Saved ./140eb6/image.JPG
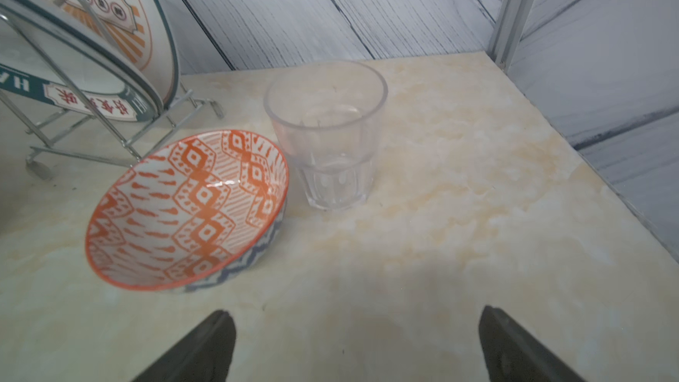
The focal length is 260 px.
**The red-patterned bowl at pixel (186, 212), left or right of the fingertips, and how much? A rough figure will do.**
The side offset from the fingertips to the red-patterned bowl at pixel (186, 212) works out to 5 inches to the left.

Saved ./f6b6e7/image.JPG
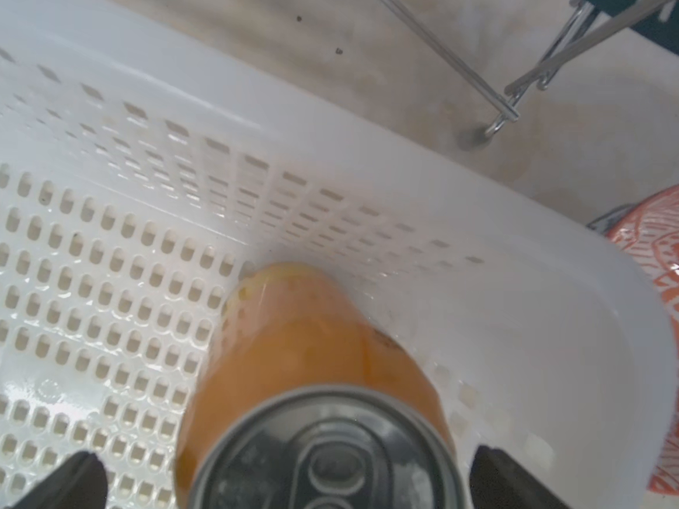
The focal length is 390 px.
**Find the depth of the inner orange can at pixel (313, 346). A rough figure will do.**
The z-distance from the camera to the inner orange can at pixel (313, 346) is 4 inches.

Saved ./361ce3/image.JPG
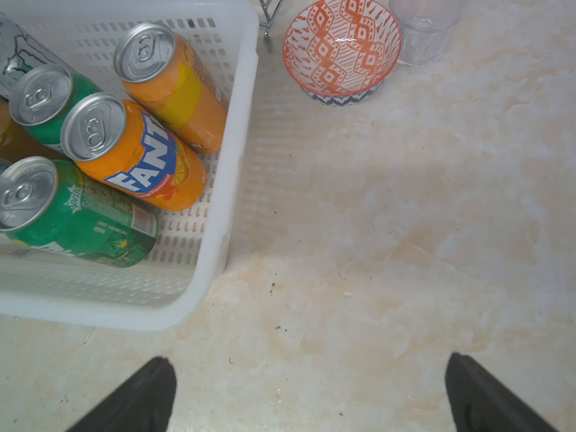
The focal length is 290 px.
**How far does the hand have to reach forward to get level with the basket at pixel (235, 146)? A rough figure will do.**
The forward offset of the basket at pixel (235, 146) from the gripper's fingertips along the gripper's pointing direction is 5 inches.

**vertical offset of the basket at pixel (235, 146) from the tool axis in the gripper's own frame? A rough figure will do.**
In the wrist camera image, the vertical offset of the basket at pixel (235, 146) from the gripper's pointing line is 1 inch up.

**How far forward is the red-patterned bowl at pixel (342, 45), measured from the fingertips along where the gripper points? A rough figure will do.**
Projected onto the approach axis, the distance from the fingertips to the red-patterned bowl at pixel (342, 45) comes to 12 inches.

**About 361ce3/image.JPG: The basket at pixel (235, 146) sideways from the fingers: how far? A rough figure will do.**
Compared with the fingertips, the basket at pixel (235, 146) sits off to the side by 2 inches to the left.

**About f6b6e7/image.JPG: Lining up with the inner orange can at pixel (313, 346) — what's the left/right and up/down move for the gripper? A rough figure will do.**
The alignment correction needed for the inner orange can at pixel (313, 346) in the gripper's frame is 0 inches to the right and 1 inch up.

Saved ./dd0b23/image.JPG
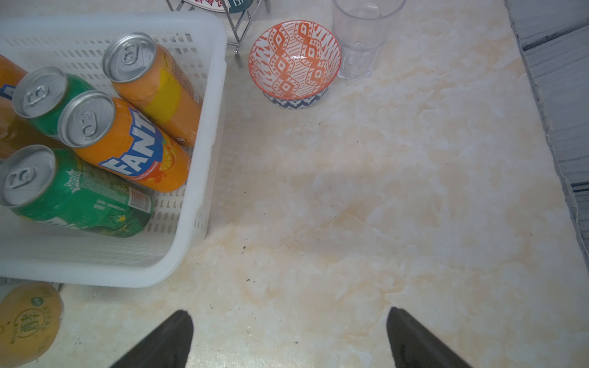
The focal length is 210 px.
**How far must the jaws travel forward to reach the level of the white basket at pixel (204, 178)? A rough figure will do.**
Along the tool axis, the white basket at pixel (204, 178) sits beyond the tool tip by 4 inches.

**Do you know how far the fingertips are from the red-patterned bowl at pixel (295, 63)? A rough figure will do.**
The red-patterned bowl at pixel (295, 63) sits 12 inches from the gripper's fingertips.

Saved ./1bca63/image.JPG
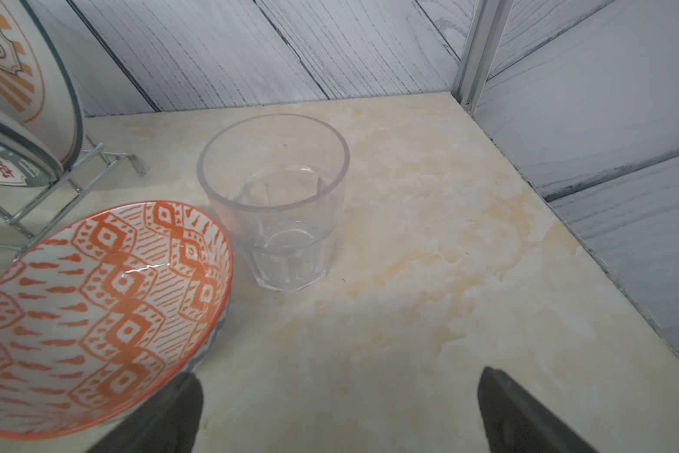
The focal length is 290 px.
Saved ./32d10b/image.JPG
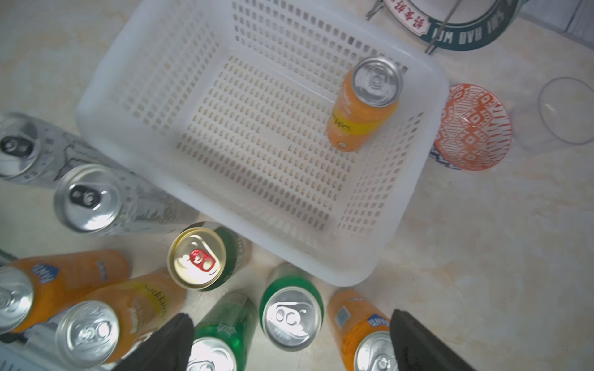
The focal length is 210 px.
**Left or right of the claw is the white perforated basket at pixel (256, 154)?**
With respect to the fingers, the white perforated basket at pixel (256, 154) is located on the left.

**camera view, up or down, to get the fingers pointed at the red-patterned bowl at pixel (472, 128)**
In the gripper's camera frame, the direction toward the red-patterned bowl at pixel (472, 128) is up.

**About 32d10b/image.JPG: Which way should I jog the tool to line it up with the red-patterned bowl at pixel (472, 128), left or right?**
To reach the red-patterned bowl at pixel (472, 128), the hand has to go right.

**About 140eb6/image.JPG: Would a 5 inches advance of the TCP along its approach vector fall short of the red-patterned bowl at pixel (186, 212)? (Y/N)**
N.

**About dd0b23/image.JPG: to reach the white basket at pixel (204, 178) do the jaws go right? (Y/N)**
N.

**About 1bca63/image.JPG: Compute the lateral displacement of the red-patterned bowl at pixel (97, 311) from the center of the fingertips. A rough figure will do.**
I need to move sideways to line up with the red-patterned bowl at pixel (97, 311), and the move is 6 inches to the left.

